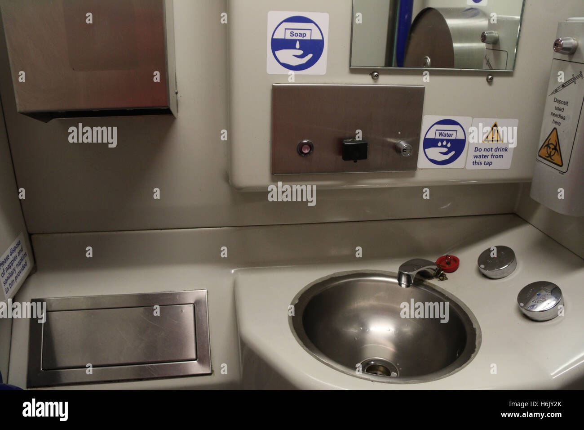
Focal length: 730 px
Please determine how far apart the white sticker label near x=297, y=42 and the chrome tap near x=414, y=269 are. (Unit: millimetres) Spell it out.
Answer:
four hundred eighteen millimetres
Does the white sticker label near x=297, y=42 lie farther from the camera than the stainless steel sink basin? Yes or no?
Answer:
no
distance camera the yellow warning triangle near x=552, y=149
(Unit: millimetres) Spell it out.
Answer:
one thousand one hundred eight millimetres
What distance is there between the yellow warning triangle near x=552, y=149 and the stainless steel sink basin near x=385, y=327, in millimetres? Spell it out.
Answer:
three hundred ninety-two millimetres
Please report the distance between the lens and the water sticker near x=444, y=141. (Unit: millimetres) Spell it out.
Answer:
one thousand one hundred twenty-three millimetres
How far back from the lens is the stainless steel access panel near x=120, y=338, in millimetres? Spell it out.
Answer:
one thousand one hundred sixty-nine millimetres
Camera distance of the chrome tap, in millimetres? Spell it out.
Answer:
one thousand two hundred three millimetres
